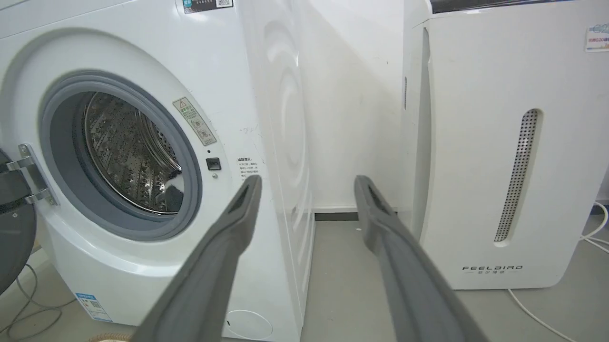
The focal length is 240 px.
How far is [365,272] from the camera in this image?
74.8 cm

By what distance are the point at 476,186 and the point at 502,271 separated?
0.288 meters

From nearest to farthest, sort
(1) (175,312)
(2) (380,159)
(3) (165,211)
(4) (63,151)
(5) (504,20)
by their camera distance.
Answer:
(1) (175,312)
(5) (504,20)
(4) (63,151)
(3) (165,211)
(2) (380,159)

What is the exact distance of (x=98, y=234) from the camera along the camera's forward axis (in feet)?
1.692

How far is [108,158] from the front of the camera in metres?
0.582

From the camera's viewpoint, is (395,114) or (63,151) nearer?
(63,151)

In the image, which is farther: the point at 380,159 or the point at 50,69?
the point at 380,159

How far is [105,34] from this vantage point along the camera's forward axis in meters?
0.322

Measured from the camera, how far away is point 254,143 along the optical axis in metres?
0.351

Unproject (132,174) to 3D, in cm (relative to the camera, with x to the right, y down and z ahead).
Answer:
(-46.3, 1.4, 62.5)

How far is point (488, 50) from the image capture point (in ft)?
1.282

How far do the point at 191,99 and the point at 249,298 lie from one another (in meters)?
0.408

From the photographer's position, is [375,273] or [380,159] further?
[380,159]

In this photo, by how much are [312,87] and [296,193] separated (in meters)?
0.403

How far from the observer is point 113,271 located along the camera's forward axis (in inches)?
20.77

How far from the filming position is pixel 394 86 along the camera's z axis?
76.1 cm

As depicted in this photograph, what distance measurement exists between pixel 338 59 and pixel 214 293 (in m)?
0.807

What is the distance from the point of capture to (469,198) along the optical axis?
0.504 meters

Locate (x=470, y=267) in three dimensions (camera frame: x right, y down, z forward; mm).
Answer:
(431, 254, 592)

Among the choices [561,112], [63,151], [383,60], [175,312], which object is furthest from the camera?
[383,60]

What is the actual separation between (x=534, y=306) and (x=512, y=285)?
65 mm

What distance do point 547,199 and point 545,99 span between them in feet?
0.735

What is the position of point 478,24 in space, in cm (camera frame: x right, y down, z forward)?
(29.4, -24.3, 37.9)
